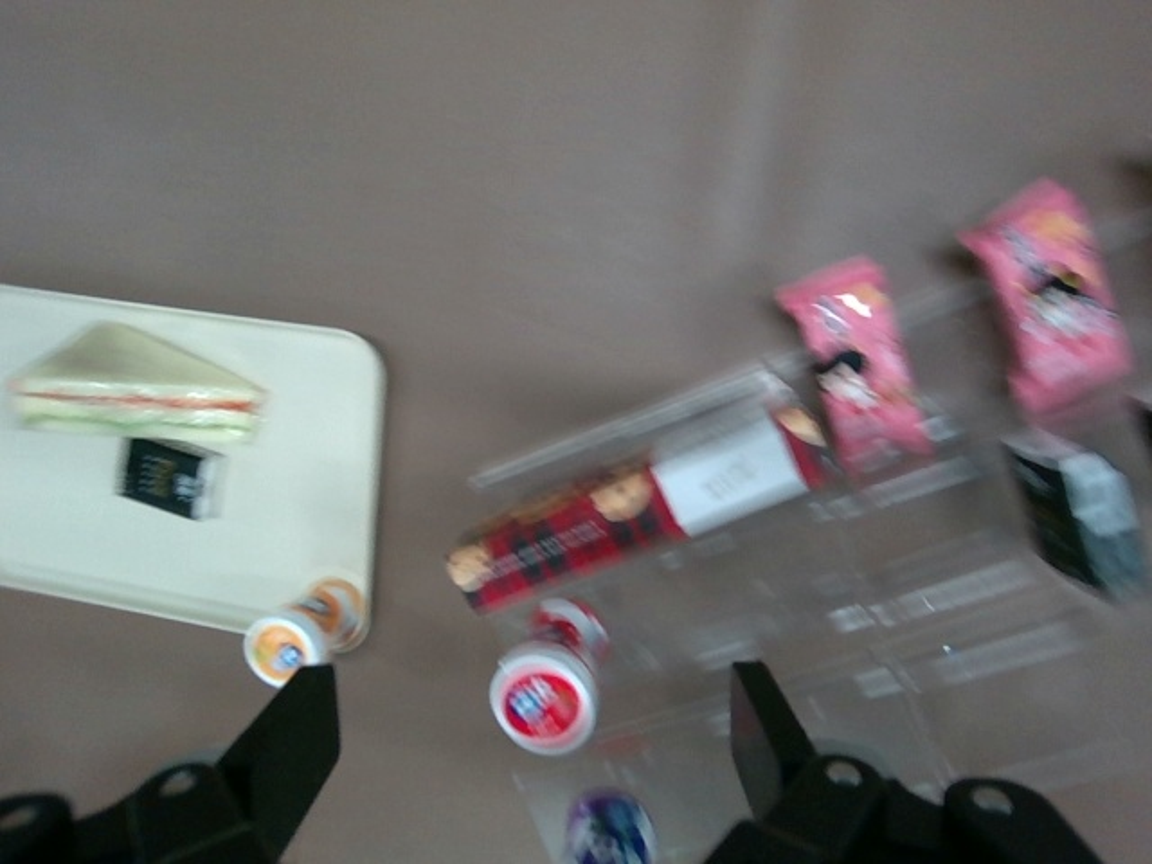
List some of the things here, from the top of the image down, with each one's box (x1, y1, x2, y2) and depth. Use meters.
1. pink snack bag: [959, 178, 1132, 414], 0.396 m
2. pink snack bag: [776, 257, 932, 473], 0.418 m
3. clear plastic organizer: [472, 279, 1152, 862], 0.503 m
4. white plastic tray: [0, 286, 385, 632], 0.569 m
5. wrapped sandwich: [9, 322, 265, 441], 0.555 m
6. red plaid cookie box: [446, 405, 828, 612], 0.416 m
7. small black box: [1004, 430, 1147, 598], 0.342 m
8. small black box: [119, 439, 221, 520], 0.553 m
9. orange white bottle: [245, 578, 365, 688], 0.528 m
10. red white bottle: [490, 598, 608, 756], 0.374 m

